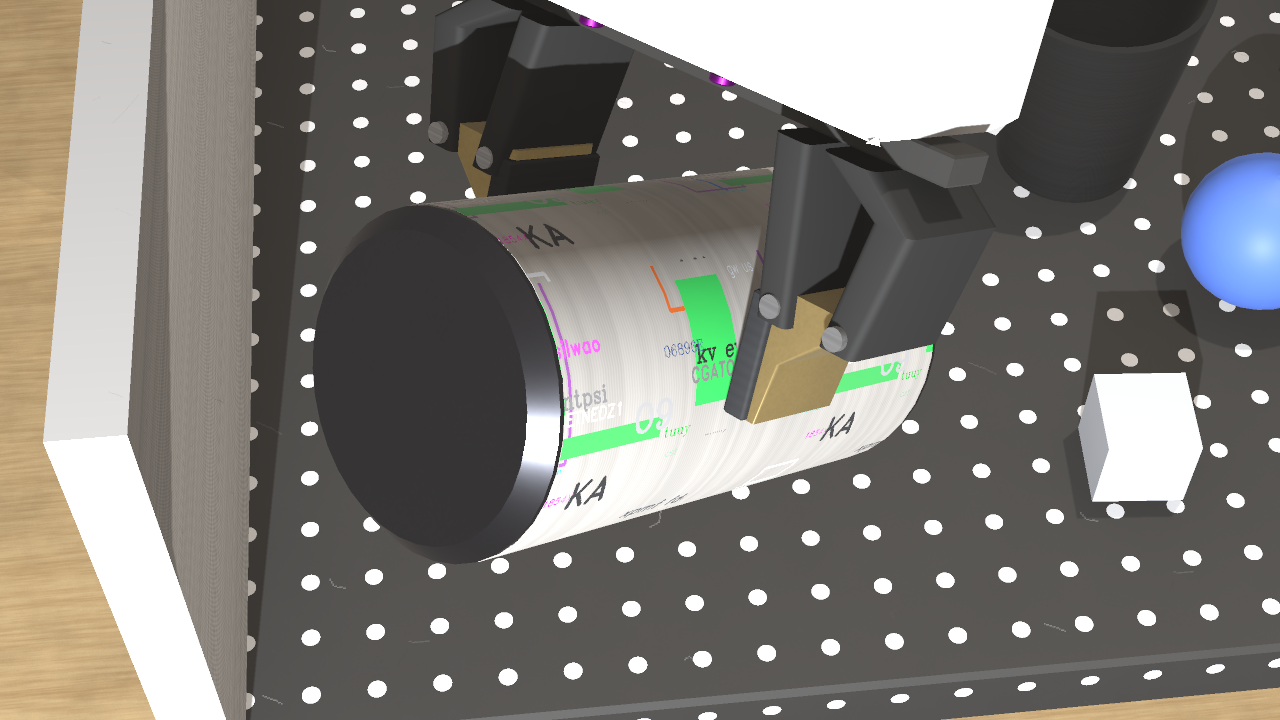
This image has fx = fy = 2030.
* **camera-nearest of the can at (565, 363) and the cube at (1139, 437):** The can
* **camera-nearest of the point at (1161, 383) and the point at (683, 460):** The point at (683, 460)
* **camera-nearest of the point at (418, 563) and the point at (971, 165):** The point at (971, 165)
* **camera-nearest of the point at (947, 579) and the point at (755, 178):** The point at (755, 178)
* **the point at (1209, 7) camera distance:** 28.1 inches
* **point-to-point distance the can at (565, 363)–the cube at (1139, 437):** 14.7 inches
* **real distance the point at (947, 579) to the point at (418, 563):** 7.0 inches
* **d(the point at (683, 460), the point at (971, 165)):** 3.0 inches
